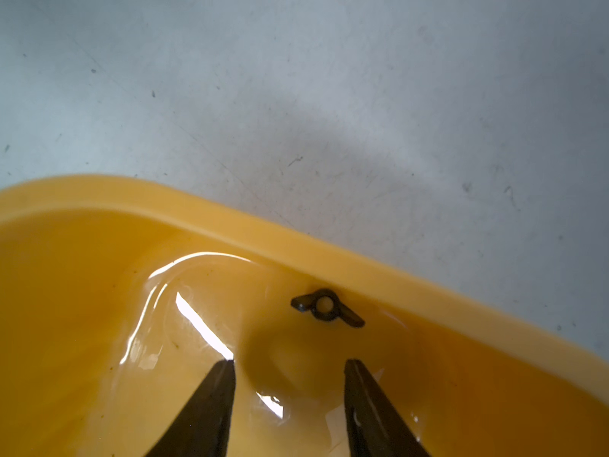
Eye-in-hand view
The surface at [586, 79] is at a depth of 10.8 centimetres.
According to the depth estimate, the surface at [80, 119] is 10.1 centimetres from the camera.
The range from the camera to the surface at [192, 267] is 10.3 centimetres.
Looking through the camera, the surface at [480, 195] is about 10.8 centimetres away.
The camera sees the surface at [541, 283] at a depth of 10.9 centimetres.
